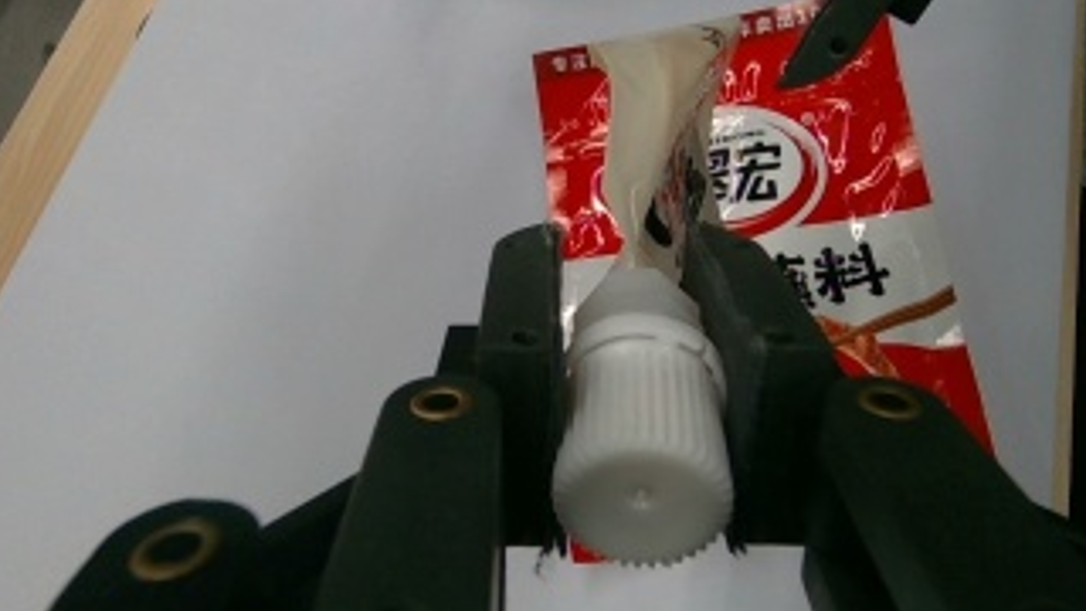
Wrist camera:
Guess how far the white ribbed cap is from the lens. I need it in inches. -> 3.1 in
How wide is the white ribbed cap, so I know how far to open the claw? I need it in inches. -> 0.7 in
